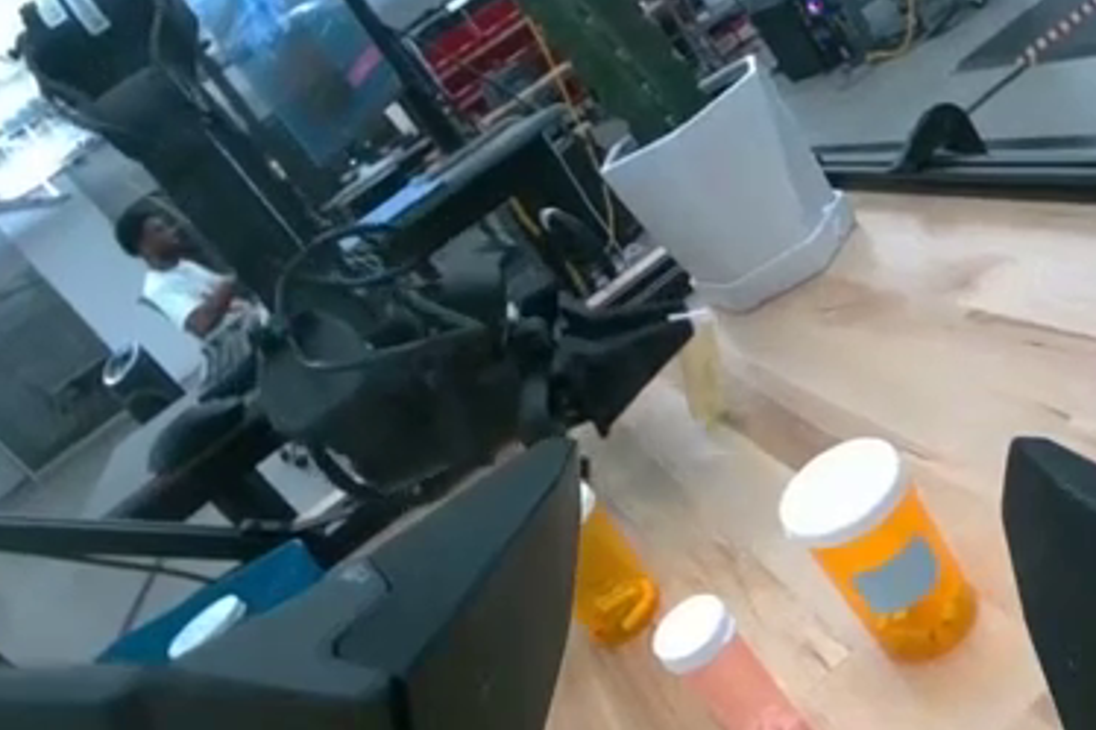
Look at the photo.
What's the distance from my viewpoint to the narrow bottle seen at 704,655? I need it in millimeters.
roughly 297mm
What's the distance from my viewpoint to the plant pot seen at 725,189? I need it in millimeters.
roughly 648mm
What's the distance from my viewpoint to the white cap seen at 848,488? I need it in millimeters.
roughly 314mm
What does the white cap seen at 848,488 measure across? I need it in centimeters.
roughly 4.5cm
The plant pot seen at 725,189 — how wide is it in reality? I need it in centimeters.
roughly 12.4cm
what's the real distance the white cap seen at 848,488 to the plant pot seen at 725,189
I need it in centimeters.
roughly 36.3cm
